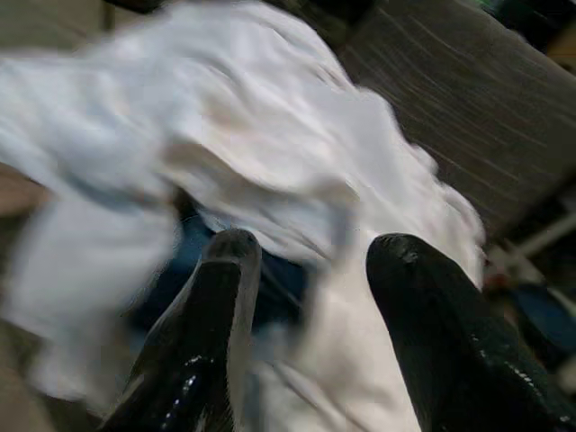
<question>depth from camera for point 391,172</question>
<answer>29.9 centimetres</answer>
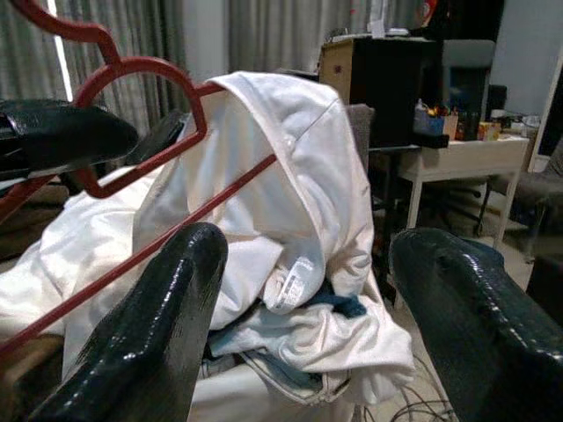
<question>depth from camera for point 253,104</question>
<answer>26.4 centimetres</answer>
